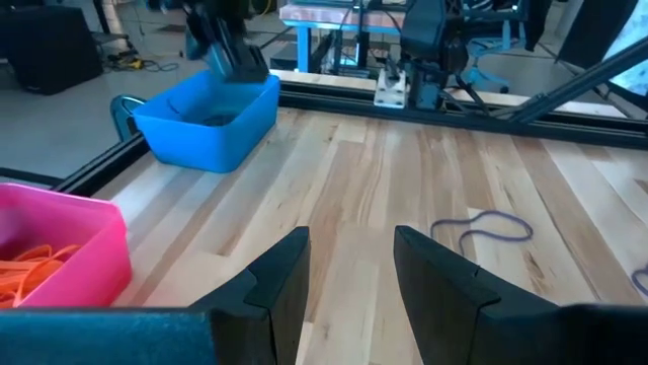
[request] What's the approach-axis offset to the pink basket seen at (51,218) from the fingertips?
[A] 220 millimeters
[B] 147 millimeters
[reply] B
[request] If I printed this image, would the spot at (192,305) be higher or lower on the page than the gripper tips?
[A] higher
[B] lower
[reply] B
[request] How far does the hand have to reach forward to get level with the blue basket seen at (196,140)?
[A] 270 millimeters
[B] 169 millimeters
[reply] A
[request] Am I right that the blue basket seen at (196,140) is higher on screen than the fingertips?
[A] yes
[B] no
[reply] A
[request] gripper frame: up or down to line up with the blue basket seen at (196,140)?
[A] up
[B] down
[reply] B
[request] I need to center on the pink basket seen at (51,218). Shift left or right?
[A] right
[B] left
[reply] B
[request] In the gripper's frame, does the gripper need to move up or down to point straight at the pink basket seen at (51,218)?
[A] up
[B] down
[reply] B
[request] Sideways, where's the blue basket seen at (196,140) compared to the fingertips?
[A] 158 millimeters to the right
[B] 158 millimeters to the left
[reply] B
